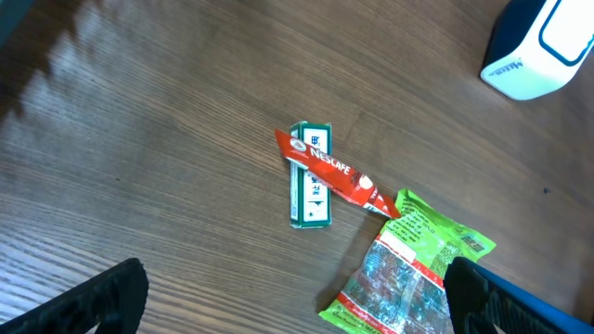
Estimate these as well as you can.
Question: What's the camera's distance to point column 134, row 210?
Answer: 0.251 meters

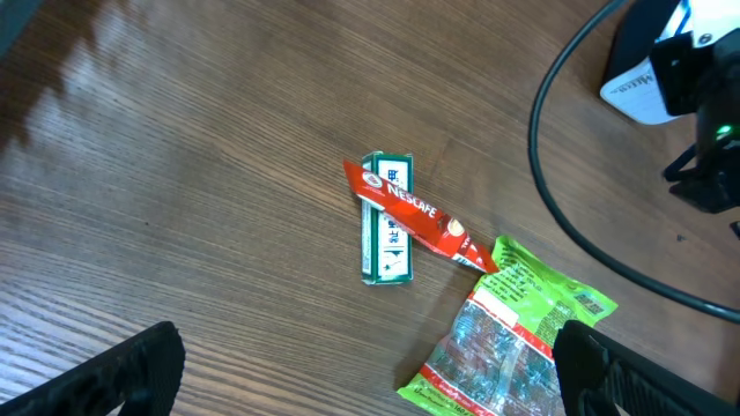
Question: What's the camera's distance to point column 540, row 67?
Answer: 0.362 meters

